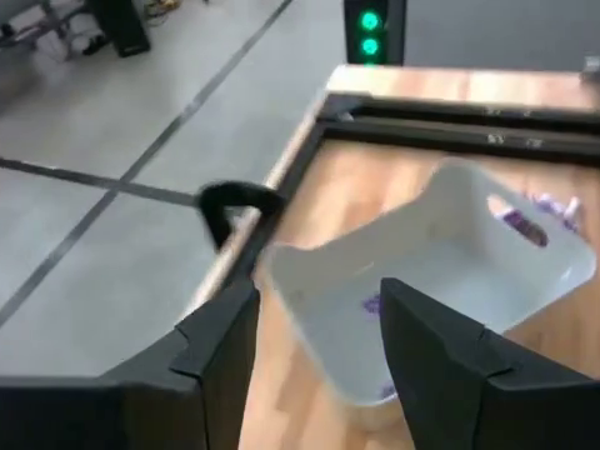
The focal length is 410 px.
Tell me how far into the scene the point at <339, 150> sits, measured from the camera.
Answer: roughly 501 mm
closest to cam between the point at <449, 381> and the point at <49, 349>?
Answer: the point at <449, 381>
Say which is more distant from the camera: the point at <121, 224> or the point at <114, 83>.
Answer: the point at <114, 83>
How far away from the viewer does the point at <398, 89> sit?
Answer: roughly 558 mm
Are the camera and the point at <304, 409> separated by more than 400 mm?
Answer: no
